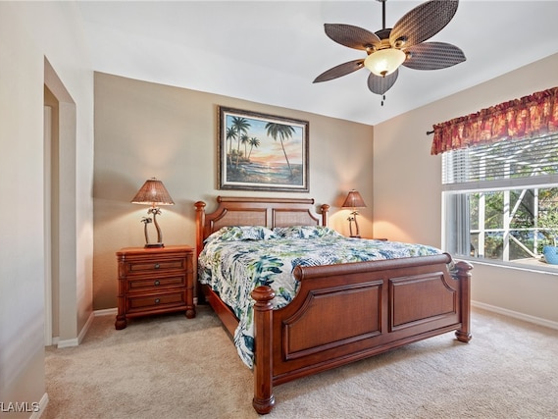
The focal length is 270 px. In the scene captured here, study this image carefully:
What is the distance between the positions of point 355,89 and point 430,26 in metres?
2.21

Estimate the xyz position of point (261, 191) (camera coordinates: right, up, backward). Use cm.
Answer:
(-25, 26, -401)

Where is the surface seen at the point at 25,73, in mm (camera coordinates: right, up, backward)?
(-1349, 728, -1490)

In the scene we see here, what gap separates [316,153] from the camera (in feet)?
14.5

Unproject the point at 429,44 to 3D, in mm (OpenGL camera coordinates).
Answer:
(1083, 1187, -1938)

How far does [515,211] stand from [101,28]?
15.8ft

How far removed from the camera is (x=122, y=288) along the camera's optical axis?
274 centimetres

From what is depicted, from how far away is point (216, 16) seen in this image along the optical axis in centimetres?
248

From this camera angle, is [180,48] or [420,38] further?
[180,48]

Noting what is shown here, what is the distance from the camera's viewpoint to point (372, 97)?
4053 millimetres

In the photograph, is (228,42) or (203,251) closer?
(228,42)

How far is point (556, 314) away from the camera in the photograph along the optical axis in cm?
264

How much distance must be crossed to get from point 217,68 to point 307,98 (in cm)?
139

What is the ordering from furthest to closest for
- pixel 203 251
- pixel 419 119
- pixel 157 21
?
pixel 419 119 > pixel 203 251 > pixel 157 21

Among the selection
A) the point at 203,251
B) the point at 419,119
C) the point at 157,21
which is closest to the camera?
the point at 157,21

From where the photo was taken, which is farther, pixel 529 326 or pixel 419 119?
pixel 419 119

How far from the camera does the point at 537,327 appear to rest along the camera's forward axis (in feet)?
8.79

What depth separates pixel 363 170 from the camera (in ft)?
15.9

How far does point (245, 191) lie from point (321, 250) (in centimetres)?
189

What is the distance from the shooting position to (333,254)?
208 cm

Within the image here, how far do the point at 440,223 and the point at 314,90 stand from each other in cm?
257

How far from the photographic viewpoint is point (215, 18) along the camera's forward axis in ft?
8.21

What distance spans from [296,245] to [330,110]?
8.74 feet
